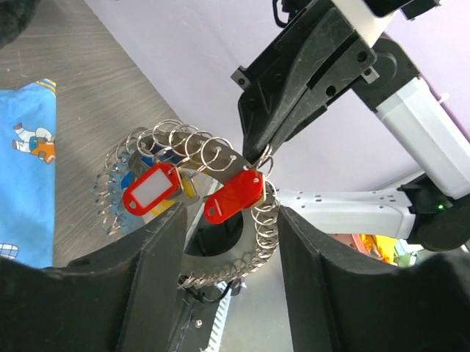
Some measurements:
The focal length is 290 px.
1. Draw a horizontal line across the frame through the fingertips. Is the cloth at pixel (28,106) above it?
yes
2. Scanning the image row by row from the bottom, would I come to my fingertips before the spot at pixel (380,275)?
no
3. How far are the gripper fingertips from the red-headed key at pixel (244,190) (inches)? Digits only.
1.5
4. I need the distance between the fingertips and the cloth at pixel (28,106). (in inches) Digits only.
13.0
